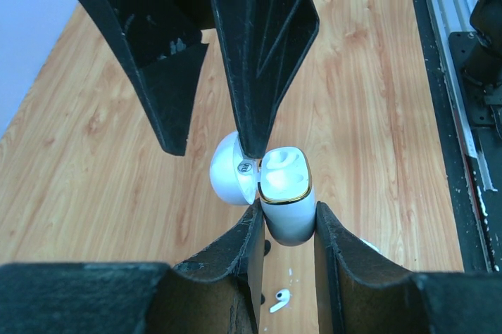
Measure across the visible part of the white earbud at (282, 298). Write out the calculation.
True span: about 2.6 cm
Opposite edges: (277, 310), (286, 289)
Span in the image = sqrt((286 - 277)^2 + (310 - 289)^2) = 23 px
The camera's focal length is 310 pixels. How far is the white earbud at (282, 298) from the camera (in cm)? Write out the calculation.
Depth = focal length * true span / span in the image = 310 * 2.6 / 23 = 35.0 cm
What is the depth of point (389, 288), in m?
0.04
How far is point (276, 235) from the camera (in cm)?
12.8
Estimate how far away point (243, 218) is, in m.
0.12
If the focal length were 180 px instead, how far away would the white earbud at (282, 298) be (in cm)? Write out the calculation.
Depth = focal length * true span / span in the image = 180 * 2.6 / 23 = 20.3 cm
